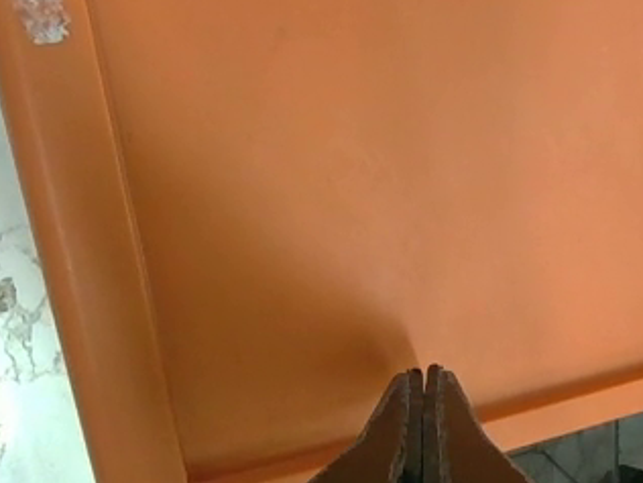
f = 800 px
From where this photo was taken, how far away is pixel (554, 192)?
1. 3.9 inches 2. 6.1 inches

2

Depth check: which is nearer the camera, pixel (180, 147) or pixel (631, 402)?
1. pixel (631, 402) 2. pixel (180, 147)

2

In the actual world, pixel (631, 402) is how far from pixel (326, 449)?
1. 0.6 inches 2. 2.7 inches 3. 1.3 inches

2

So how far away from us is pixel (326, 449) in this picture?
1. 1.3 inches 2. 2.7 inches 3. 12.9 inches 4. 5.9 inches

4

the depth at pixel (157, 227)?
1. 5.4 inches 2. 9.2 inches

1

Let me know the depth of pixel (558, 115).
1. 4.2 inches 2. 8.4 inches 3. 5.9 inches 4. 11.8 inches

3

